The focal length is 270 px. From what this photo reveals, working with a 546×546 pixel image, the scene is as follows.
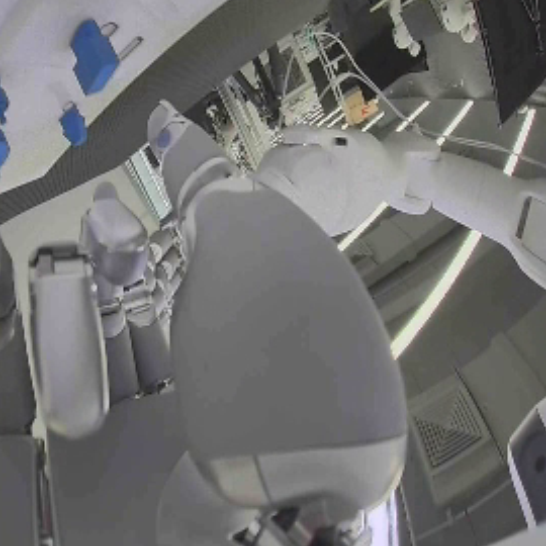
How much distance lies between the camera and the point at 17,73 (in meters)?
0.08

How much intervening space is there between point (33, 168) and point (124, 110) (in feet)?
0.42

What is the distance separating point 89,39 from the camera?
0.291ft

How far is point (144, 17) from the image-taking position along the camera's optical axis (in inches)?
4.95

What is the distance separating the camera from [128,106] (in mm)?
274

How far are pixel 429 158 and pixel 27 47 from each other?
0.50 m

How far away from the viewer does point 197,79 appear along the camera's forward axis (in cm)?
38.7

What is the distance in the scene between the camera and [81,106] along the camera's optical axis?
174 mm

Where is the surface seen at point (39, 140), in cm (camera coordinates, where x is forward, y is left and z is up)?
(16.3, 19.7, 9.1)

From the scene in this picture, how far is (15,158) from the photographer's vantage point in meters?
0.15

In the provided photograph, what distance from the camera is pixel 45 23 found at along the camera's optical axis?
0.07 m

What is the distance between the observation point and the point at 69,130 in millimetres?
165

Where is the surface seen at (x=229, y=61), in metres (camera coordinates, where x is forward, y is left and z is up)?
(0.412, 0.060, 0.291)

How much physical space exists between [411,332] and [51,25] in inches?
89.28

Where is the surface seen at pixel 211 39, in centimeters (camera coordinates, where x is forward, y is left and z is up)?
(26.4, 5.9, 21.7)
